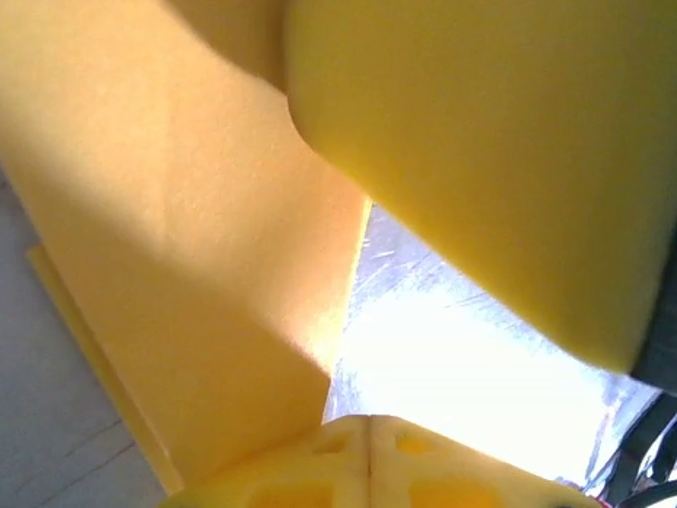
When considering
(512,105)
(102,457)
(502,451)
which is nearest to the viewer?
(512,105)

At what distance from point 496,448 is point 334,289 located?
10.2cm

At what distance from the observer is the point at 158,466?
7.1 cm

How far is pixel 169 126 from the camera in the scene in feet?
0.170

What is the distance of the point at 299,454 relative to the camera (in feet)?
0.255

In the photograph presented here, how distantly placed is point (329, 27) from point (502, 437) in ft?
0.438

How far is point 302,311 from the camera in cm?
7.3

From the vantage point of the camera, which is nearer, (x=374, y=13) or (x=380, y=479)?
(x=374, y=13)

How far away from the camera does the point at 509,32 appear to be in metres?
0.034

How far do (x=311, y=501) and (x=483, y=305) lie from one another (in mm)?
55

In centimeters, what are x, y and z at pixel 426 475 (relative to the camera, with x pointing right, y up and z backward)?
(1.1, -2.8, -7.2)

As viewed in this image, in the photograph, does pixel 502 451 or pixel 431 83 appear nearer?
pixel 431 83

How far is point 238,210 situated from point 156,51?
18 mm

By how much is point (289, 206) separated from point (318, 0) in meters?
0.023

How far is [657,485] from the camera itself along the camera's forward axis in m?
0.269

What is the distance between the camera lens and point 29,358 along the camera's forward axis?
0.180 feet

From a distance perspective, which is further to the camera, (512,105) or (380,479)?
(380,479)

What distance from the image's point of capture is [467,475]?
0.072m

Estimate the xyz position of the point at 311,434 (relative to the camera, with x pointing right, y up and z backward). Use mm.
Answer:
(-4, -26, -85)

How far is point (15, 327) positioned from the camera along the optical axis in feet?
0.172

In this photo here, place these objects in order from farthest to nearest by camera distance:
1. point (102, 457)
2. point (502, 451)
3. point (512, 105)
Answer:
point (502, 451)
point (102, 457)
point (512, 105)

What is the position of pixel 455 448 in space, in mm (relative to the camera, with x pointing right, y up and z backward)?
(16, -26, -78)

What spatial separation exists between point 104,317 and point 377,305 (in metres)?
0.043
